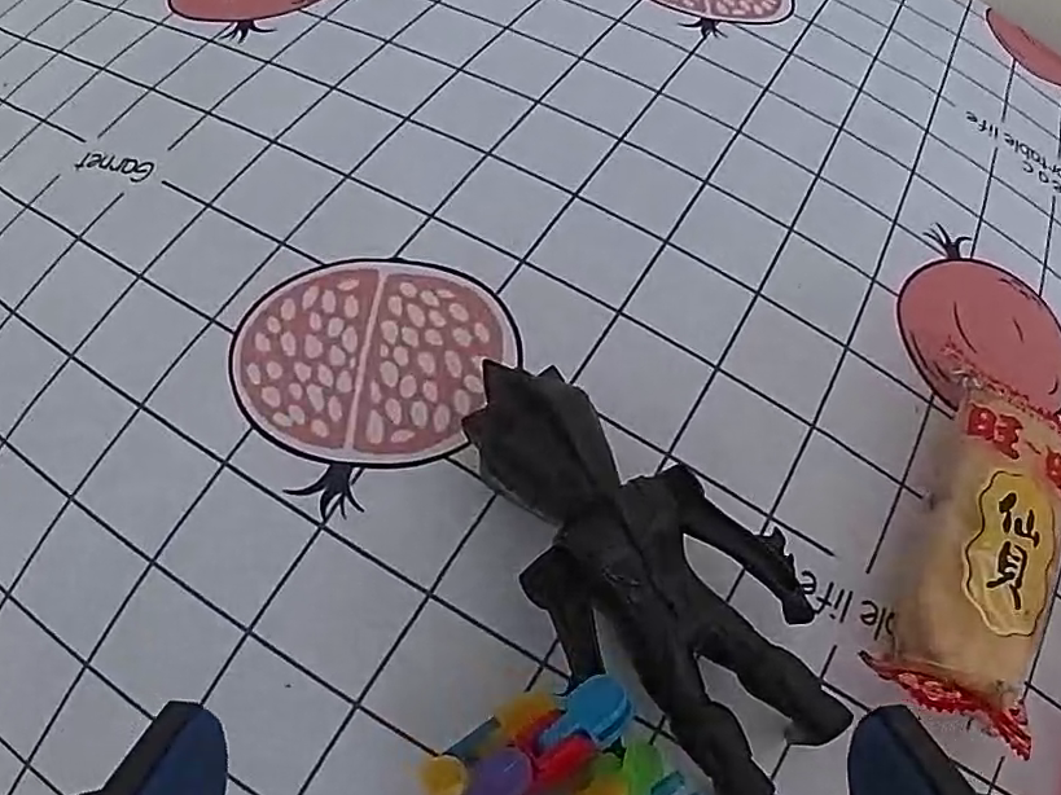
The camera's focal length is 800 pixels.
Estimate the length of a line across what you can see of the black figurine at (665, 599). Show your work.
Physical span ≈ 10.5 cm
Opposite edges: (465, 421), (825, 741)
Span in pixels = √((825 − 465)² + (741 − 421)²) = 482 px
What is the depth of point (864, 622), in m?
0.178
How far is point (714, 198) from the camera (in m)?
0.218
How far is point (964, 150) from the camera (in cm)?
24.2
